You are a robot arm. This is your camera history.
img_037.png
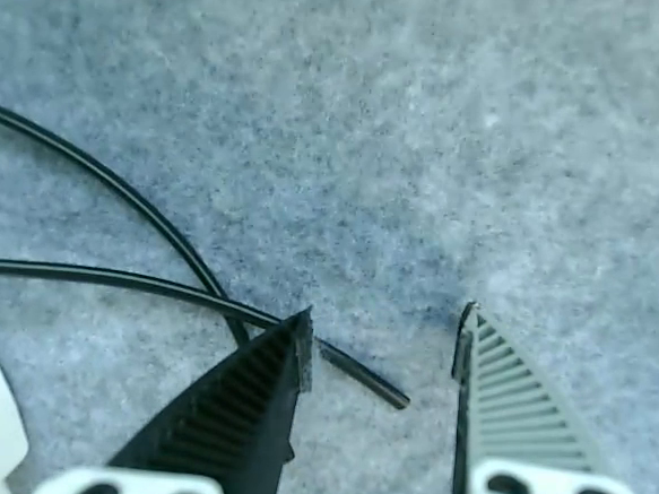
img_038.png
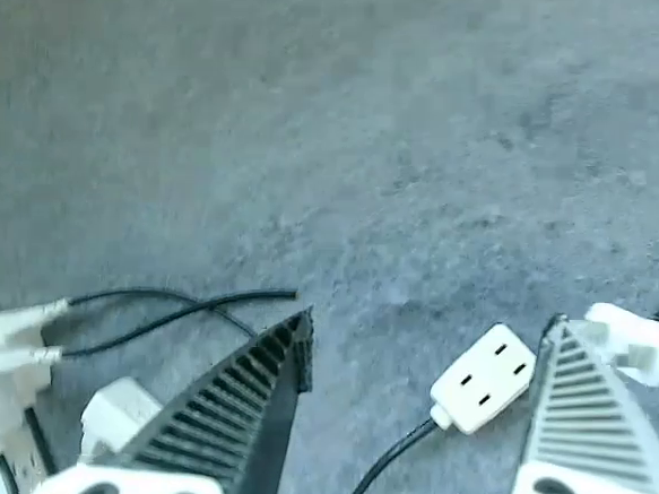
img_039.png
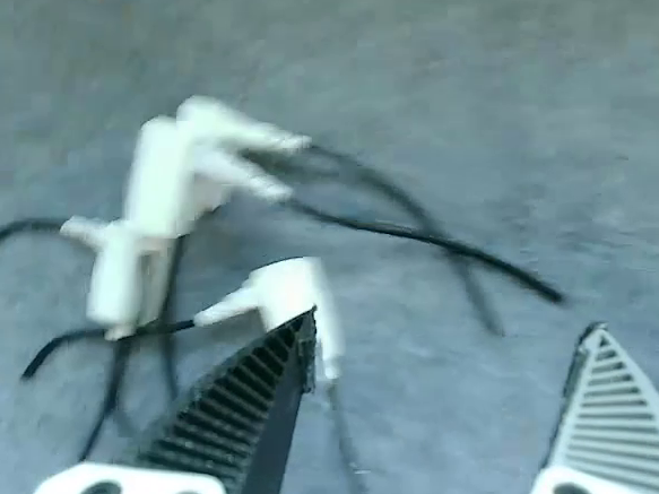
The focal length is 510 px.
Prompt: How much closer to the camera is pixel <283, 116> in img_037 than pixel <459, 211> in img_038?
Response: 14.1 centimetres

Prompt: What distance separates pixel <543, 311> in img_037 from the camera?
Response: 12.5 centimetres

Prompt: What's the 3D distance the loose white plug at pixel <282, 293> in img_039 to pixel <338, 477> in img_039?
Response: 9.6 centimetres

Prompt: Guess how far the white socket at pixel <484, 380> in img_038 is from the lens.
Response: 23.7 centimetres

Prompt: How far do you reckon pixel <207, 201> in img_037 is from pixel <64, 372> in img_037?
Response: 6.1 centimetres

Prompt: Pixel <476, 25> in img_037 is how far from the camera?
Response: 11.3 centimetres

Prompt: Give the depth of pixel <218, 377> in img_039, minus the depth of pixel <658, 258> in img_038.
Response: -13.4 centimetres

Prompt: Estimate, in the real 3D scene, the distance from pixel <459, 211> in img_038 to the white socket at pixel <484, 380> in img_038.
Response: 8.4 centimetres

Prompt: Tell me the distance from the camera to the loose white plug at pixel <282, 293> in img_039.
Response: 22.6 centimetres

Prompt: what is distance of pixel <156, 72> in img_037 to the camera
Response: 11.9 centimetres

